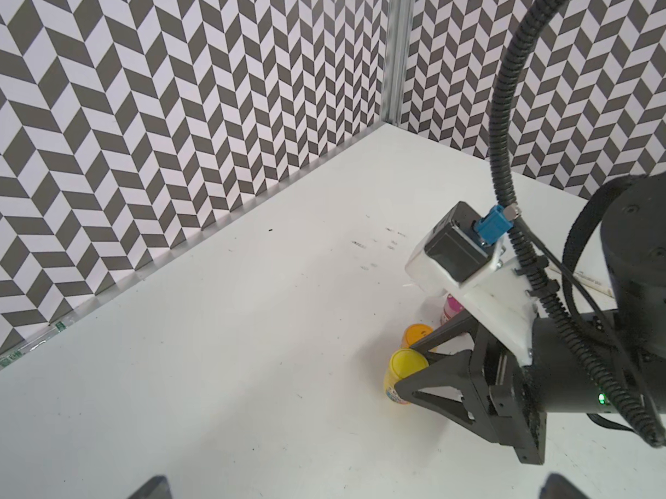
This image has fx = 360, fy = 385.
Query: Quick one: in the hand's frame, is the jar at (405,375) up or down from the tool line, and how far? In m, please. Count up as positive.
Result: -0.122
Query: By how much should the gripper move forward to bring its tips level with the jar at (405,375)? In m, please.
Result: 0.181
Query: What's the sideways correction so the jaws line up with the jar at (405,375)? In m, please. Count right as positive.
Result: +0.057
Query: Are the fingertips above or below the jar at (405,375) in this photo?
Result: below
